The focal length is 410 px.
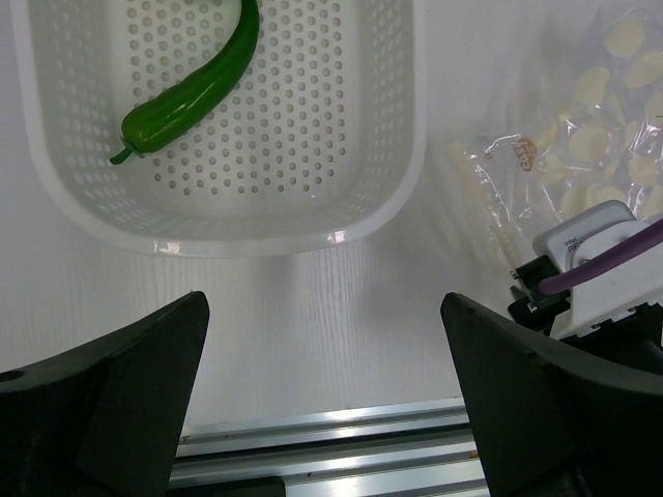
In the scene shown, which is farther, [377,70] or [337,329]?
[337,329]

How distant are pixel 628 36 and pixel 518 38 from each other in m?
0.120

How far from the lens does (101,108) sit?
11.43 inches

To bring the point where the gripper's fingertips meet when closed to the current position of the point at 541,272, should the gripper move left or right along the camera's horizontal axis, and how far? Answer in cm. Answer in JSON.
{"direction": "right", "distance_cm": 10.3}

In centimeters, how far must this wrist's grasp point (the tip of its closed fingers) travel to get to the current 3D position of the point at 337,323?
20.5

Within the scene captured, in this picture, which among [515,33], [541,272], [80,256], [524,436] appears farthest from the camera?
[515,33]

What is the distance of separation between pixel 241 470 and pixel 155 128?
28.1 cm

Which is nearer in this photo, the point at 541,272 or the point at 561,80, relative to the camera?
the point at 541,272

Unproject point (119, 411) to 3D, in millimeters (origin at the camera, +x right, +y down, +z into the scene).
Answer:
(-46, 35, 87)

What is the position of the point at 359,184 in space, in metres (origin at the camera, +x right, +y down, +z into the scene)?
(0.022, -0.055, 0.332)

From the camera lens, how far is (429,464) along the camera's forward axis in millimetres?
372

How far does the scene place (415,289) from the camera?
14.24 inches

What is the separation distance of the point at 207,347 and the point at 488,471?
26.5 cm

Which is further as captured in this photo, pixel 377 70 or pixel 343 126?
pixel 343 126

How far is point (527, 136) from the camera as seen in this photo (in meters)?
0.375

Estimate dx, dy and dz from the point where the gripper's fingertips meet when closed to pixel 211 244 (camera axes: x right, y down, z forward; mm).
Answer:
(-72, -24, 95)

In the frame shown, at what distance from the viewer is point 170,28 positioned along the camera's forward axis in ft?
1.022

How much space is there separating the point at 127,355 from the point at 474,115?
1.170 feet

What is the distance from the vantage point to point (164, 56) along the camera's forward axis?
31.2 centimetres

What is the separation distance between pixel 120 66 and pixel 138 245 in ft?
0.534

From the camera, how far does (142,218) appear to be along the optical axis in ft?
0.903

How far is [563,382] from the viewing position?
76mm

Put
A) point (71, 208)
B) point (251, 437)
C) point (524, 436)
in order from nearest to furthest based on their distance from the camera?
point (524, 436) < point (71, 208) < point (251, 437)

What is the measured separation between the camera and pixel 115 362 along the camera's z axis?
8.6cm

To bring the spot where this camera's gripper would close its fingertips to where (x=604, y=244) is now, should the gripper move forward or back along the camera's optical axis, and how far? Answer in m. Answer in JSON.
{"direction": "forward", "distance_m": 0.031}

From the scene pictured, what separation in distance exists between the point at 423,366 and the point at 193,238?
23.5cm

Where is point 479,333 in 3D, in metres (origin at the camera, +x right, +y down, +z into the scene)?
(0.043, 0.024, 0.118)
